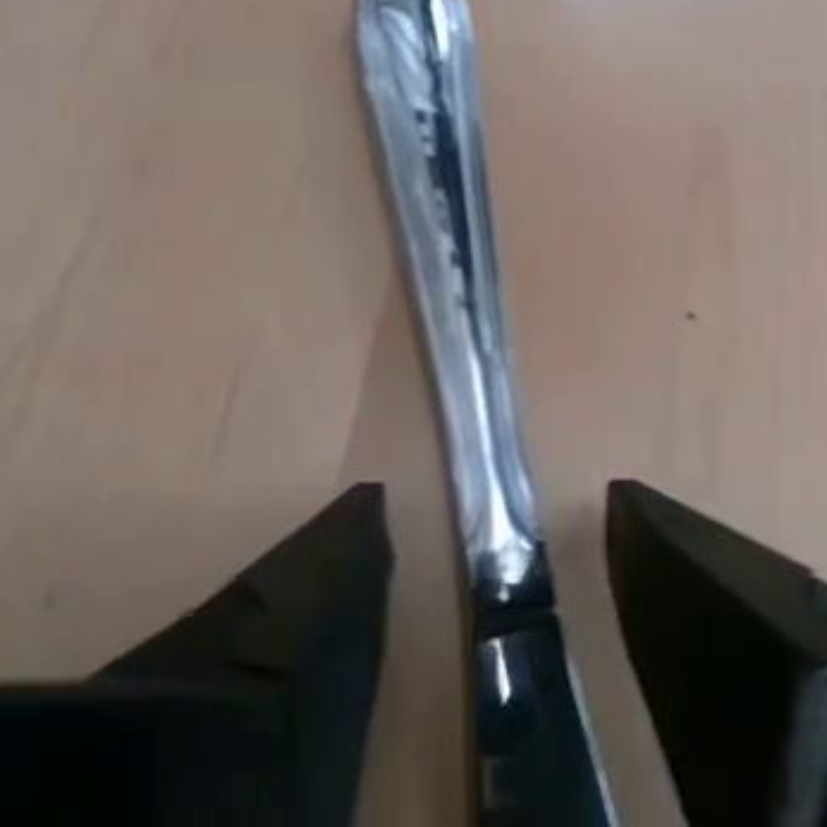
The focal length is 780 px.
| sideways move to the slim shiny silver metal knife at [543, 787] | Right by 0.4 centimetres |
| up/down move to align with the slim shiny silver metal knife at [543, 787] (tool frame) | Down by 2.0 centimetres |
